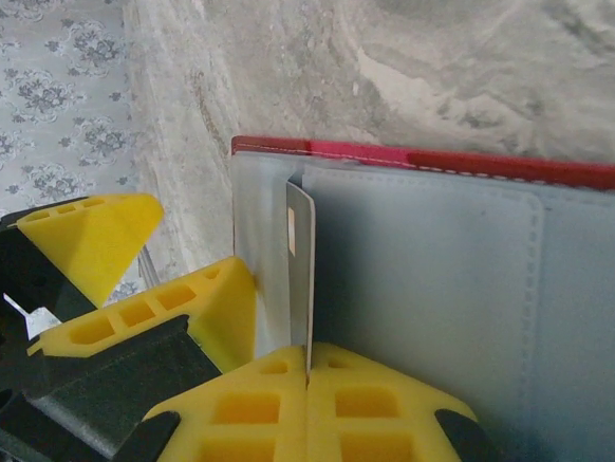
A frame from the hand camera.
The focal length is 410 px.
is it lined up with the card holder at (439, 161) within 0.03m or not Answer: nope
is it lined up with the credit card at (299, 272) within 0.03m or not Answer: yep
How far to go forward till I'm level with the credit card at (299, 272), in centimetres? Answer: 2.0
